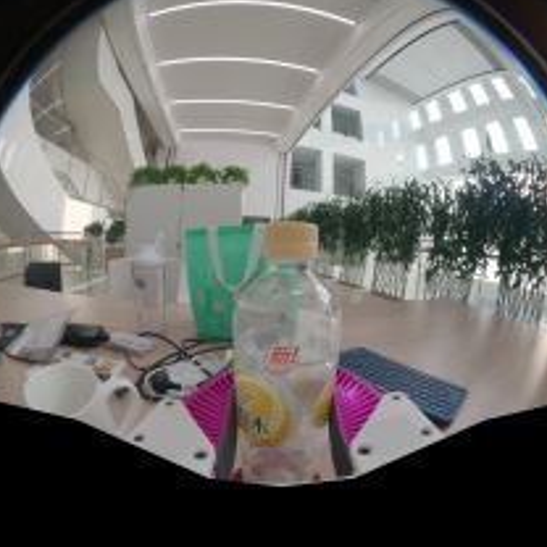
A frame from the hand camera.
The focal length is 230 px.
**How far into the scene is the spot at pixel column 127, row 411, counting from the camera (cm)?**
21.0cm

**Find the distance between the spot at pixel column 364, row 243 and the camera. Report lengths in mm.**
3282mm

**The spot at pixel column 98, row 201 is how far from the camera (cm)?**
421.6cm

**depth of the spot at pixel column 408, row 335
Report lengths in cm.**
52.2cm

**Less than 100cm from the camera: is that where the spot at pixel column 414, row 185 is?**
No

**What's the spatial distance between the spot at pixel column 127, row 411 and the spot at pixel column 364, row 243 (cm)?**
350.6cm

